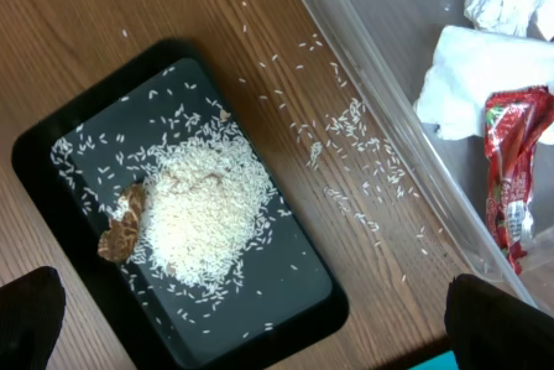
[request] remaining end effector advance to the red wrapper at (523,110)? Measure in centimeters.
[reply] Approximately 20.8 centimeters
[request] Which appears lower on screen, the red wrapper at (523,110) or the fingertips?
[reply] The fingertips
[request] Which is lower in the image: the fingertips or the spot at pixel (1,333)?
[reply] The spot at pixel (1,333)
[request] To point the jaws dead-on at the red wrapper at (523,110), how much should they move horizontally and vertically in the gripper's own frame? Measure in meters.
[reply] Right 0.198 meters, down 0.033 meters
